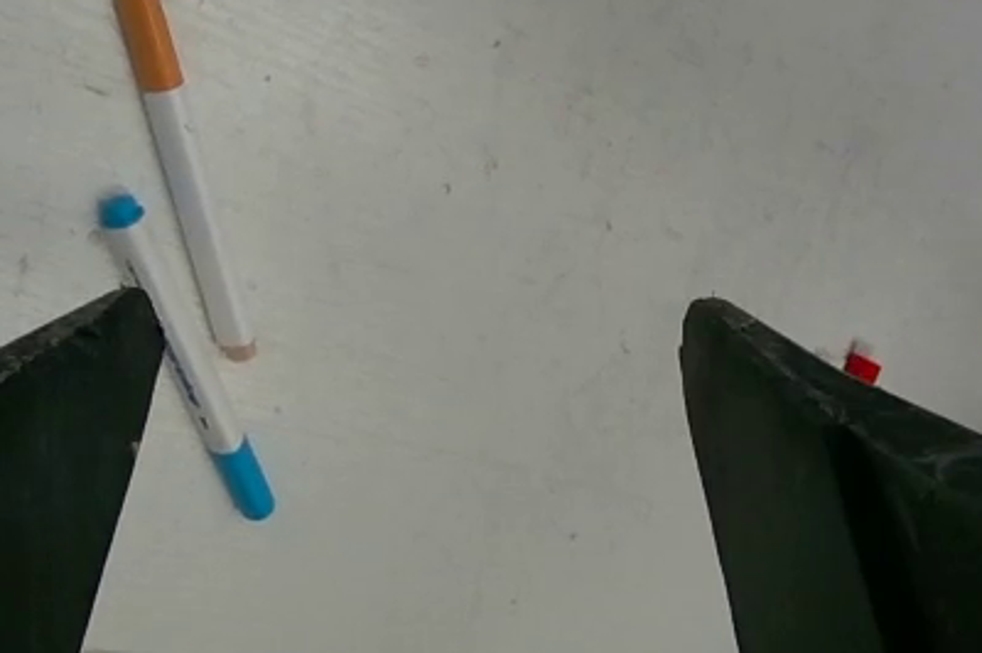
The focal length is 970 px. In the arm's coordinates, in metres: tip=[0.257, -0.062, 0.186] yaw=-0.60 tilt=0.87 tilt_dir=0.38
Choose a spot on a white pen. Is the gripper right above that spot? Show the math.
White pen: pixel (126, 229)
Where the gripper would land: (122, 168)
Gap right in the image ≈ -0.002 m
Gap up in the image ≈ -0.016 m
Image right, in the arm's axes = (cos(yaw), sin(yaw)) = (cos(-0.60), sin(-0.60)) = (0.825, -0.565)
Image up, in the arm's axes = (-sin(yaw), cos(yaw)) = (0.565, 0.825)
Move = gap right × image right + gap up × image up = -0.002 × (0.825, -0.565) + (-0.016) × (0.565, 0.825) = (-0.011, -0.012) m
Goal = tip + move = (0.257, -0.062) + (-0.011, -0.012) = (0.246, -0.074) m
Length of the move = √((-0.011)² + (-0.012)²) = 0.016 m
Lined up (within 0.02 m)? 0.016 < 0.02, so yes
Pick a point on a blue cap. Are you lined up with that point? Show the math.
Blue cap: pixel (239, 467)
Where the gripper would land: (122, 168)
Gap right in the image ≈ 0.030 m
Gap up in the image ≈ -0.103 m
Image right, in the arm's axes = (cos(yaw), sin(yaw)) = (cos(-0.60), sin(-0.60)) = (0.825, -0.565)
Image up, in the arm's axes = (-sin(yaw), cos(yaw)) = (0.565, 0.825)
Move = gap right × image right + gap up × image up = 0.030 × (0.825, -0.565) + (-0.103) × (0.565, 0.825) = (-0.033, -0.102) m
Goal = tip + move = (0.257, -0.062) + (-0.033, -0.102) = (0.224, -0.164) m
Length of the move = √((-0.033)² + (-0.102)²) = 0.107 m
Lined up (within 0.02 m)? 0.107 ≥ 0.02, so no
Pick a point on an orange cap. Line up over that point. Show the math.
Orange cap: pixel (141, 15)
Where the gripper would land: (122, 168)
Gap right in the image ≈ 0.006 m
Gap up in the image ≈ 0.046 m
Image right, in the arm's axes = (cos(yaw), sin(yaw)) = (cos(-0.60), sin(-0.60)) = (0.825, -0.565)
Image up, in the arm's axes = (-sin(yaw), cos(yaw)) = (0.565, 0.825)
Move = gap right × image right + gap up × image up = 0.006 × (0.825, -0.565) + 0.046 × (0.565, 0.825) = (0.031, 0.035) m
Goal = tip + move = (0.257, -0.062) + (0.031, 0.035) = (0.288, -0.027) m
Length of the move = √(0.031² + 0.035²) = 0.047 m
Lined up before the move (within 0.02 m)? 0.047 ≥ 0.02, so no
